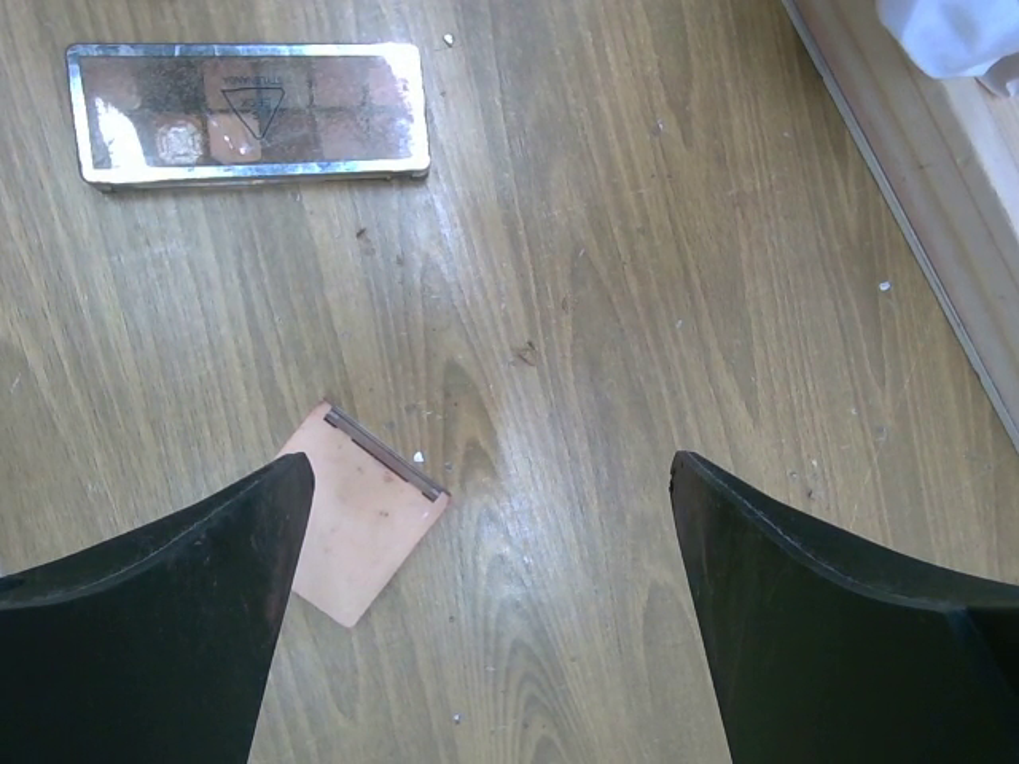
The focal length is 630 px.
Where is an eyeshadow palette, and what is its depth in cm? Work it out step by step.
Position in the image: (167, 115)
Edges: (74, 117), (424, 103)
Size in the image = √((424 - 74)² + (117 - 103)²) = 350 px
True size ≈ 13.0 cm
Distance from the camera = focal length × true size / size in the image = 630 × 13.0 / 350 = 23.4 cm
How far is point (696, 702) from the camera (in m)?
0.294
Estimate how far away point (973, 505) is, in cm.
32.5
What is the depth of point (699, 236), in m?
0.290
